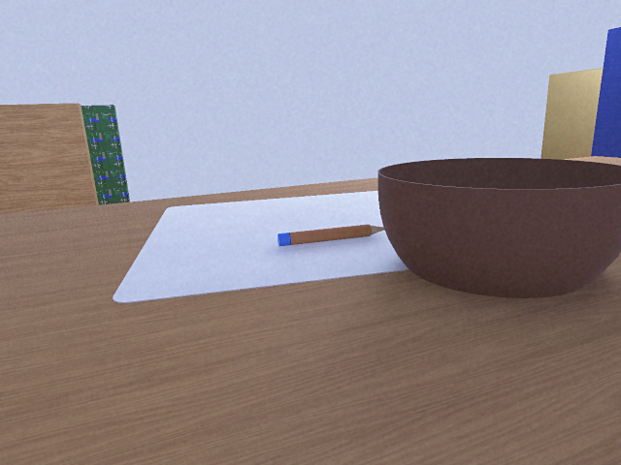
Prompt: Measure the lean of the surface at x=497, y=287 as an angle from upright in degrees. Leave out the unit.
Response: 34

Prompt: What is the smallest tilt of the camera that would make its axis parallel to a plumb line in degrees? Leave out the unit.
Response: 75

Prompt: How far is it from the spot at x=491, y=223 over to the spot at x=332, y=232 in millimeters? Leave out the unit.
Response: 211

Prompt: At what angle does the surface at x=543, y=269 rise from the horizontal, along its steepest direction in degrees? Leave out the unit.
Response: 69

